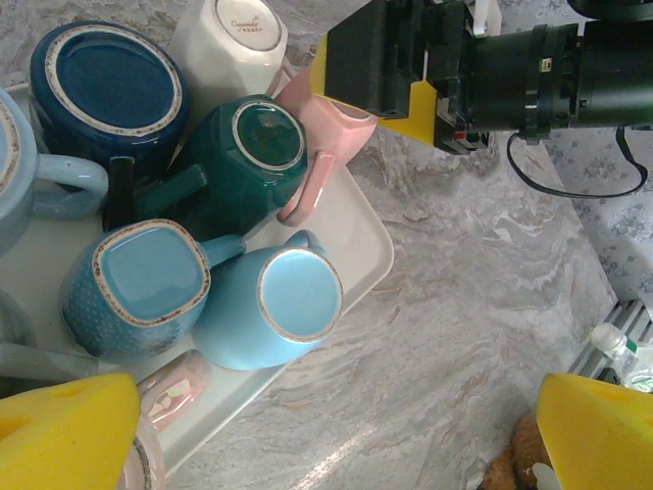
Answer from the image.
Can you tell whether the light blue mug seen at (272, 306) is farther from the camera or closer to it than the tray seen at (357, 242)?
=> closer
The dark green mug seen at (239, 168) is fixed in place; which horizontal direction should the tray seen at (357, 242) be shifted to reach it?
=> left
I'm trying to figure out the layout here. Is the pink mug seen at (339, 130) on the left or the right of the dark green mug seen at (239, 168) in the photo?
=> right
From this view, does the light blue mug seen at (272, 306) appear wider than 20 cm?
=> no
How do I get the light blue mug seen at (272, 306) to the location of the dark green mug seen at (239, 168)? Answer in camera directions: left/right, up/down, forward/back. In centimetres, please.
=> left 2.0 cm / up 7.8 cm / forward 0.7 cm
